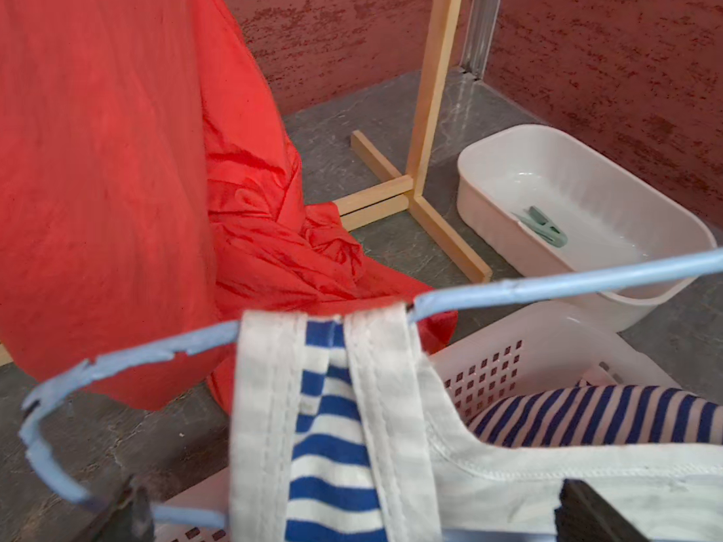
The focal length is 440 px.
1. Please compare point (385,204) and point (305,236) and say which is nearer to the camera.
point (305,236)
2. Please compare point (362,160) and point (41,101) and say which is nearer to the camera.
point (41,101)
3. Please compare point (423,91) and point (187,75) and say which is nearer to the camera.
point (187,75)
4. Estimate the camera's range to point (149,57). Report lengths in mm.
212 mm
